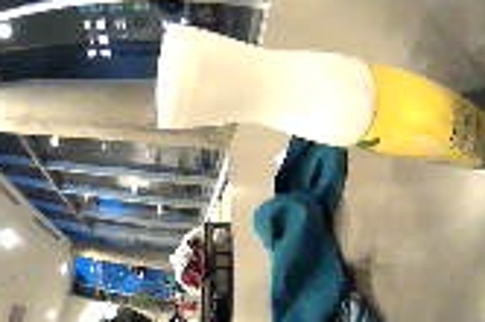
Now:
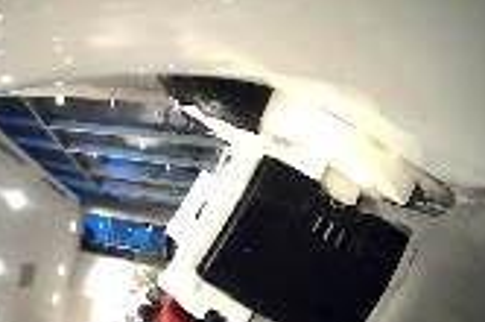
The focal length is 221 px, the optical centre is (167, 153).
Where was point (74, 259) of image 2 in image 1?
[64, 302]
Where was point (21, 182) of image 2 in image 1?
[14, 223]
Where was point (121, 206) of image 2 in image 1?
[113, 249]
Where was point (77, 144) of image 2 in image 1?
[71, 185]
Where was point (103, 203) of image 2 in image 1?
[95, 246]
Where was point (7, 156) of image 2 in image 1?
[1, 195]
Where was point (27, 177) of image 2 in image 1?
[20, 217]
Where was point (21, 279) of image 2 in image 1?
[11, 320]
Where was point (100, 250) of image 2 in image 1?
[91, 294]
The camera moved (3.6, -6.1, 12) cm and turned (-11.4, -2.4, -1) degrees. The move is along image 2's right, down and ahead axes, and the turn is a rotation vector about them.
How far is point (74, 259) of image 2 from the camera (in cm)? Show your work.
Same point in image 1: (64, 302)
Lens distortion: too large to triangulate
Depth by eye ≈ 614.0 cm
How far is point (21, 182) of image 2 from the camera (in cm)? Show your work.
Same point in image 1: (14, 223)
Lens distortion: too large to triangulate
Depth by eye ≈ 418.3 cm
